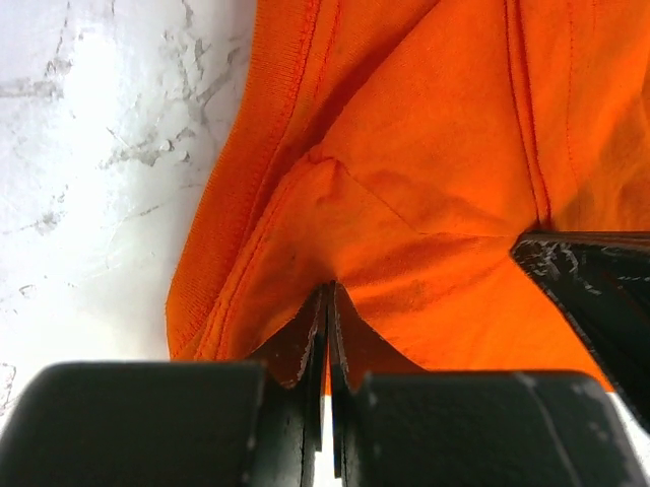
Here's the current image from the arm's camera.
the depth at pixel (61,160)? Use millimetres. 107 millimetres, roughly.
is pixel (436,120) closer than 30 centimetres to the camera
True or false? True
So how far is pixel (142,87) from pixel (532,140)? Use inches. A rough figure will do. I get 5 inches.
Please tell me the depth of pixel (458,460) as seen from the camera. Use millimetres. Roughly 30 millimetres.
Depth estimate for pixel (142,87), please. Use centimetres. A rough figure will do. Maybe 11 centimetres.
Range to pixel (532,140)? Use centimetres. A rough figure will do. Its depth is about 15 centimetres.
